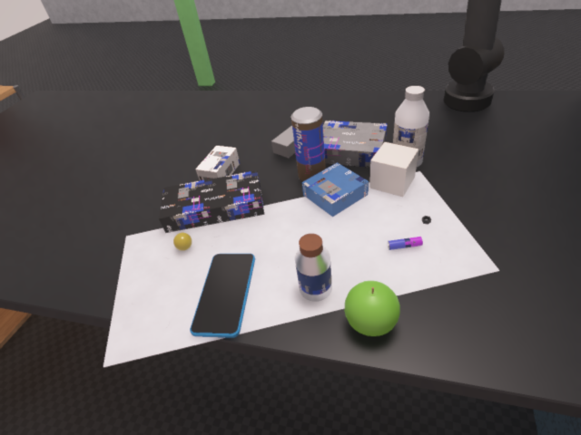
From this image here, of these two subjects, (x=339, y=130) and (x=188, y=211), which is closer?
(x=188, y=211)

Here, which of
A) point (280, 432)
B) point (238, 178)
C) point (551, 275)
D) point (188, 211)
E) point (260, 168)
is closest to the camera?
point (551, 275)

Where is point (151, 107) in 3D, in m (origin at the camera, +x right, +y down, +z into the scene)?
(-0.385, -0.305, 1.044)

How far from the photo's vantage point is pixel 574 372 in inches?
16.34

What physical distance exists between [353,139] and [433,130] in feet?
0.62

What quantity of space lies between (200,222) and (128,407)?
803 mm

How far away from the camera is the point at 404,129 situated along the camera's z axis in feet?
2.17

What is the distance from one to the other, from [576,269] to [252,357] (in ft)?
3.06

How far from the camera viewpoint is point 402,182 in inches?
25.00

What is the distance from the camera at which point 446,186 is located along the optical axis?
66.4 cm

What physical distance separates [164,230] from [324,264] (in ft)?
1.04

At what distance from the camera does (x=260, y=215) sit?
0.66m

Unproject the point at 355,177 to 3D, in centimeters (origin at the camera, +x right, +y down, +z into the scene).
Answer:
(11.4, -7.1, 66.1)

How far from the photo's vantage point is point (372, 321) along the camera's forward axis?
43.5cm

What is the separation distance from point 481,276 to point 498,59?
520 mm

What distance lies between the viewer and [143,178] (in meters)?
0.79

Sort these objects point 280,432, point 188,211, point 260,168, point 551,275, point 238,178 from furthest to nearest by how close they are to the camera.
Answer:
point 280,432, point 260,168, point 238,178, point 188,211, point 551,275

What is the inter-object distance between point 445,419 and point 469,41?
93.0 cm

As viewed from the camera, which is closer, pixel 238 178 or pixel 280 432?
pixel 238 178

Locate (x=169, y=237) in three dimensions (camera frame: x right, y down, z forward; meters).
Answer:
(-0.208, 0.035, 0.648)

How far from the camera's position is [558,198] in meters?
0.61

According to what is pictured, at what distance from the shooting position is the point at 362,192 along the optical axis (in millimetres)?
655

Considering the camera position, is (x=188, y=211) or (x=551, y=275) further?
(x=188, y=211)
